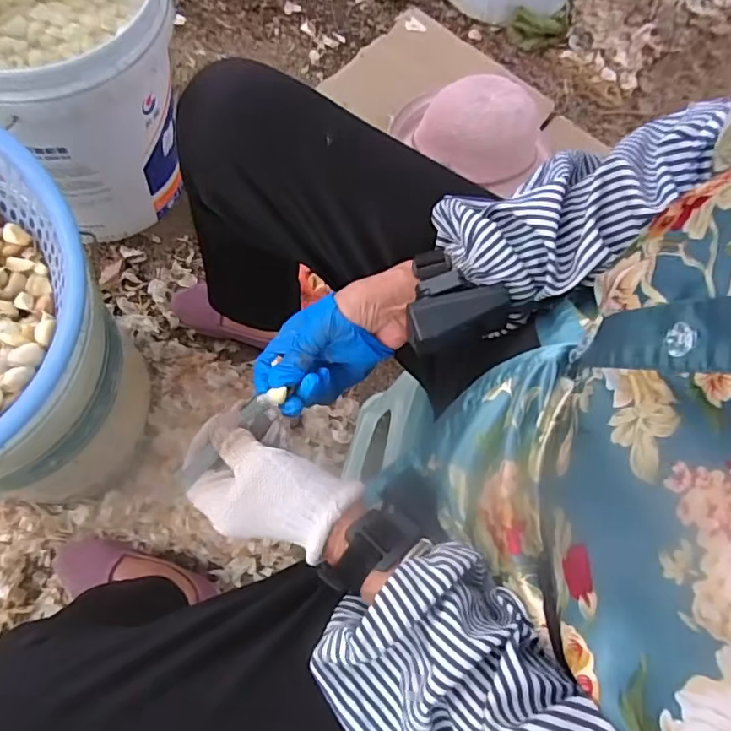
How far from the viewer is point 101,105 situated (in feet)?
2.019

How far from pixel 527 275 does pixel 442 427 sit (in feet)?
0.398

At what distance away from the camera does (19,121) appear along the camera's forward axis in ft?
1.922

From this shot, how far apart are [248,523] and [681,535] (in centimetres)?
25.1

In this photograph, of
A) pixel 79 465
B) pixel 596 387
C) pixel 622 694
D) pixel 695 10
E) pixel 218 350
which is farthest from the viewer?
pixel 695 10

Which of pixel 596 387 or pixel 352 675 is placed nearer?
pixel 596 387

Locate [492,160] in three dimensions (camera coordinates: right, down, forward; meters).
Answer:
(0.196, -0.323, 0.914)

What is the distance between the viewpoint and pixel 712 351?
200 mm

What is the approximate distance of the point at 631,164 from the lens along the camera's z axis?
0.371 m

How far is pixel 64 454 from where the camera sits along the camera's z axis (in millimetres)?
558

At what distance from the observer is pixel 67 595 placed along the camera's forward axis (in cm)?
69.9

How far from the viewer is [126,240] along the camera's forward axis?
862 millimetres

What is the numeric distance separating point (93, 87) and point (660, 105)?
1.034 metres

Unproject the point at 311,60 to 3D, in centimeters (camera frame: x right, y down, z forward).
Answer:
(-10.9, -58.5, 108.1)

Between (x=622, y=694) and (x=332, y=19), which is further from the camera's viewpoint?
(x=332, y=19)

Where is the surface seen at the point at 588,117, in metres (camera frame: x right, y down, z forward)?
(0.416, -0.468, 1.111)

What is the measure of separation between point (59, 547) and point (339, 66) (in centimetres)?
97.2

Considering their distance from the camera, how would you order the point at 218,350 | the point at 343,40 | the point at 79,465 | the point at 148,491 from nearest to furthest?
the point at 79,465, the point at 148,491, the point at 218,350, the point at 343,40

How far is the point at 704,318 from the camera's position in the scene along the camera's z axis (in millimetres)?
203

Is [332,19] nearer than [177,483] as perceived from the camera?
No

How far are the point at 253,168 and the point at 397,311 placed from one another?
158mm

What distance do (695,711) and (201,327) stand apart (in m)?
0.775

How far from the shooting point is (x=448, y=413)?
411 mm
